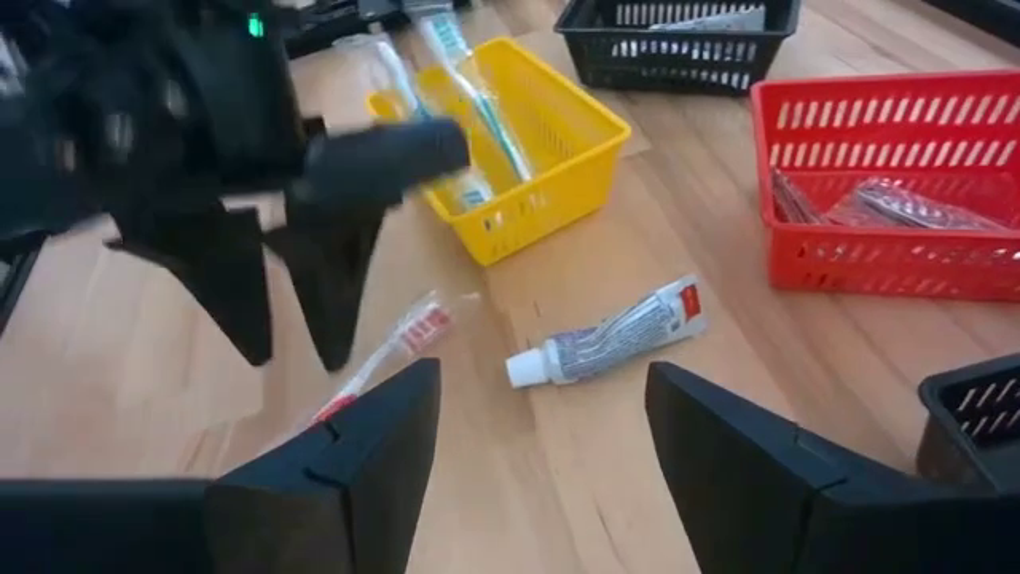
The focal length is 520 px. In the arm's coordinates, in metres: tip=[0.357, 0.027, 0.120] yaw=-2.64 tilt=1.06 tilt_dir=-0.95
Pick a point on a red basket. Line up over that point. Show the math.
Red basket: at (893, 185)
Where the gripper would land: (597, 540)
Gap right in the picture ≈ 0.181 m
Gap up in the picture ≈ 0.171 m
Picture right, in the arm's axes = (cos(yaw), sin(yaw)) = (cos(-2.64), sin(-2.64)) = (-0.877, -0.481)
Picture up, in the arm's axes = (-sin(yaw), cos(yaw)) = (0.481, -0.877)
Move = gap right × picture right + gap up × picture up = 0.181 × (-0.877, -0.481) + 0.171 × (0.481, -0.877) = (-0.076, -0.237) m
New position = tip + move = (0.357, 0.027) + (-0.076, -0.237) = (0.281, -0.210) m
Length of the move = √((-0.076)² + (-0.237)²) = 0.249 m
Lined up before moving (within 0.02 m)? 0.249 ≥ 0.02, so no
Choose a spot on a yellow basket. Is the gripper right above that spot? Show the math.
Yellow basket: at (558, 188)
Where the gripper would land: (597, 540)
Gap right in the picture ≈ -0.001 m
Gap up in the picture ≈ 0.167 m
Picture right, in the arm's axes = (cos(yaw), sin(yaw)) = (cos(-2.64), sin(-2.64)) = (-0.877, -0.481)
Picture up, in the arm's axes = (-sin(yaw), cos(yaw)) = (0.481, -0.877)
Move = gap right × picture right + gap up × picture up = -0.001 × (-0.877, -0.481) + 0.167 × (0.481, -0.877) = (0.081, -0.146) m
New position = tip + move = (0.357, 0.027) + (0.081, -0.146) = (0.438, -0.119) m
Length of the move = √(0.081² + (-0.146)²) = 0.167 m
Lined up (within 0.02 m)? 0.167 ≥ 0.02, so no
